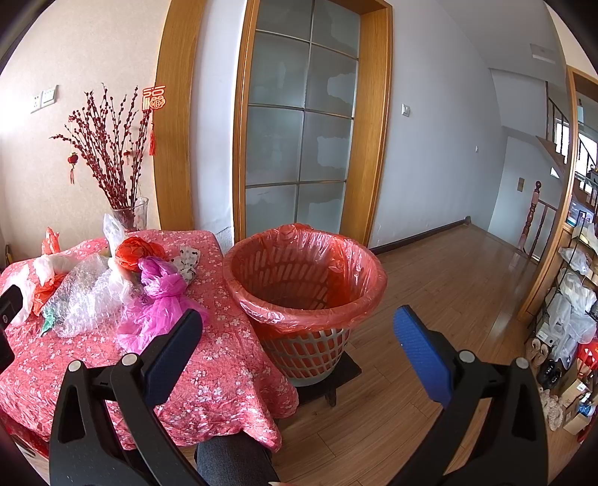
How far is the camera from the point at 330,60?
48.43 inches

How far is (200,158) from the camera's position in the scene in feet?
2.949

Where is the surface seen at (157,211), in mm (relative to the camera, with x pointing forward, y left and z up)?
(886, 626, 140)

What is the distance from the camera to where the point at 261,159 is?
136.6cm

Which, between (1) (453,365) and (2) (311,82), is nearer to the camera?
(1) (453,365)

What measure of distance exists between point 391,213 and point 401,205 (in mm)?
132

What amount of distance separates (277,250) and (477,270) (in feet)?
7.528

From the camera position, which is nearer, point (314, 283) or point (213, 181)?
point (314, 283)

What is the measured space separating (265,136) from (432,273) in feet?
5.554

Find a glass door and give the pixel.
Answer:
(299, 150)

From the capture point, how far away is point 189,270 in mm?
342

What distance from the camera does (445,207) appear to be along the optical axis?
2341mm

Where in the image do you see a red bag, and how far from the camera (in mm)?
(305, 284), 560 mm

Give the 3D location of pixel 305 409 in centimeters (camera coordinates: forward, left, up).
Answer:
(76.7, -3.0, -68.0)

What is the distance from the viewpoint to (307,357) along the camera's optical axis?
0.369 meters

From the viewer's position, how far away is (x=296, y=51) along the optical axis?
1103 mm

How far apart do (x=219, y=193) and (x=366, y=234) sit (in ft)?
3.717

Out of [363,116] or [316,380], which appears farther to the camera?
[363,116]

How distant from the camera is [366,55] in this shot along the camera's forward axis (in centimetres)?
122.0
